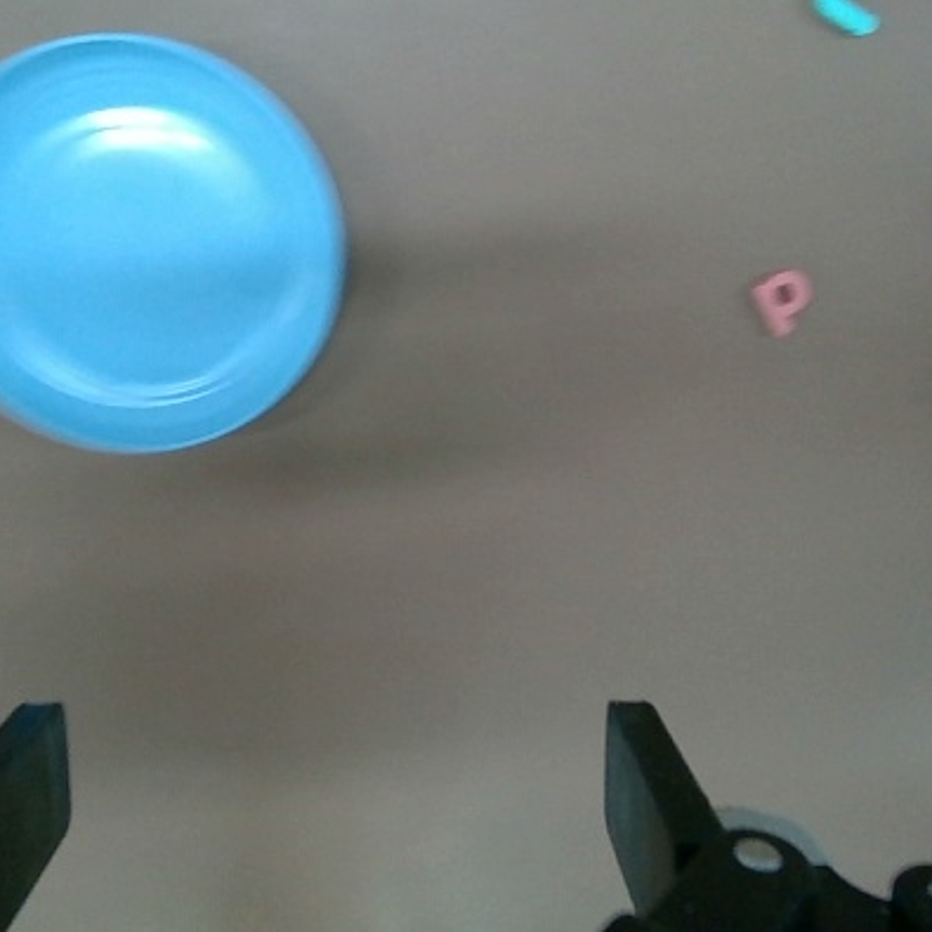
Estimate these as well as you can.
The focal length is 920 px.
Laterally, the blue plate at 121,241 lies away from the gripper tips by 5 in left.
